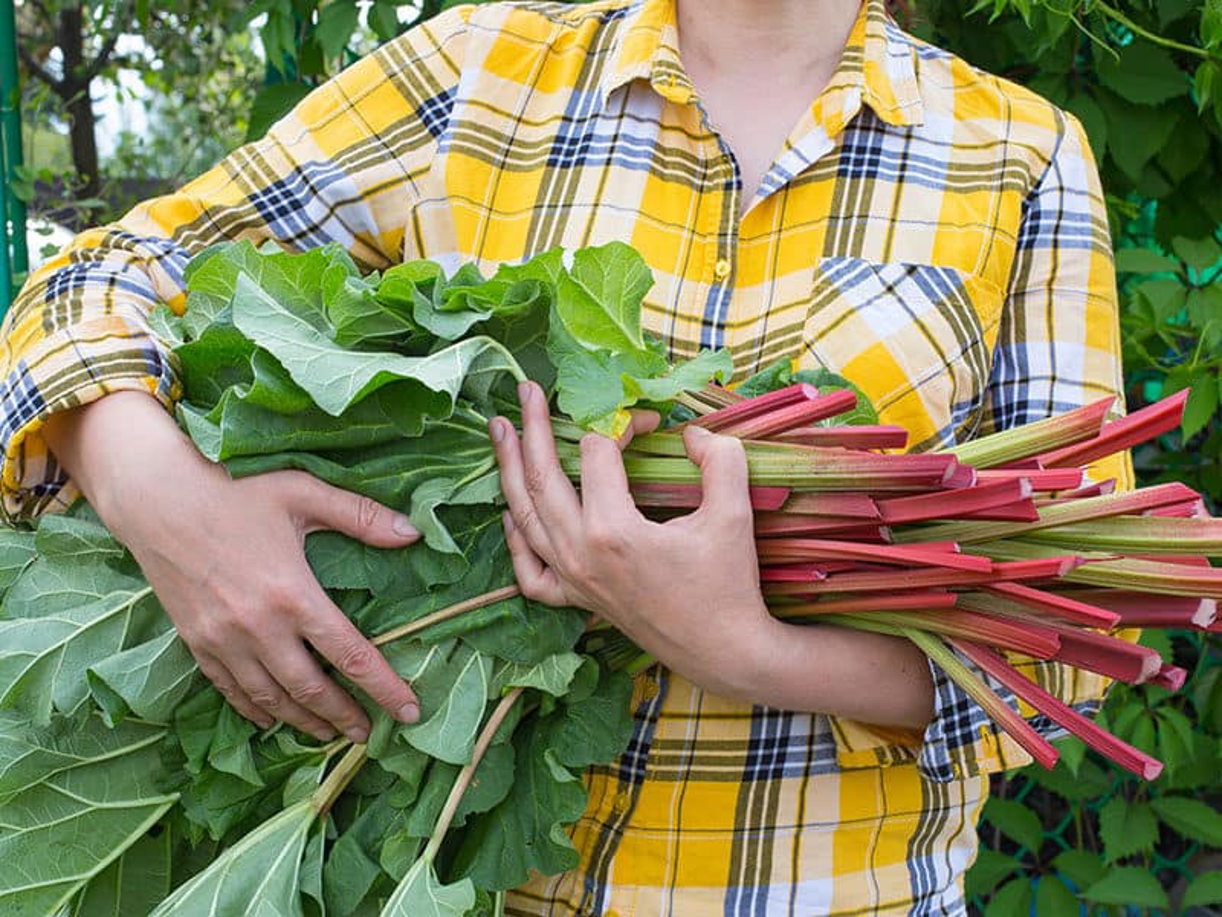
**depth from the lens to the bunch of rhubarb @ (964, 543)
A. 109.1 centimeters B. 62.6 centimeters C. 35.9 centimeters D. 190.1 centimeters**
A.

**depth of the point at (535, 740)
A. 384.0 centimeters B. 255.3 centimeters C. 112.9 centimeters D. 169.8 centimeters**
C.

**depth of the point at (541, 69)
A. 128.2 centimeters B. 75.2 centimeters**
A.

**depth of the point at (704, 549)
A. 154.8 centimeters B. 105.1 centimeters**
B.

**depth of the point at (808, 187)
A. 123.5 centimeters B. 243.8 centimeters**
A.

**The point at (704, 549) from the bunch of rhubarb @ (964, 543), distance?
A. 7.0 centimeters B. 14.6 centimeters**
B.

